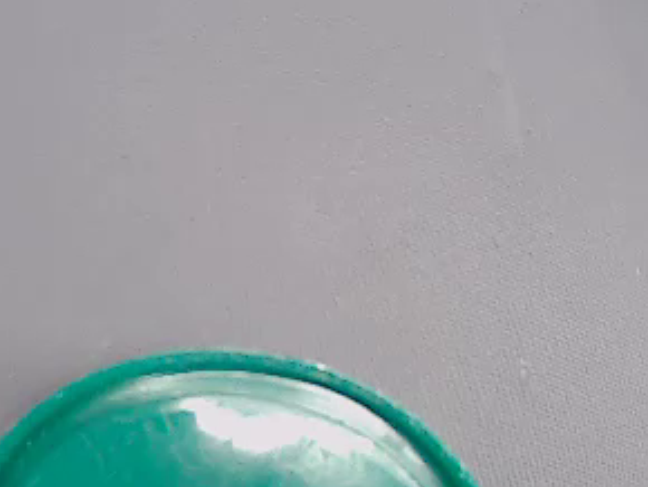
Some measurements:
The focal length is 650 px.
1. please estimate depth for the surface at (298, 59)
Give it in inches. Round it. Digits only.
4
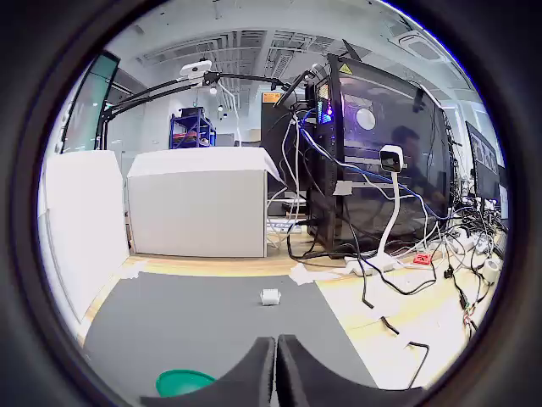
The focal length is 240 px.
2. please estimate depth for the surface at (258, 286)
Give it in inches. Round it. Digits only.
16
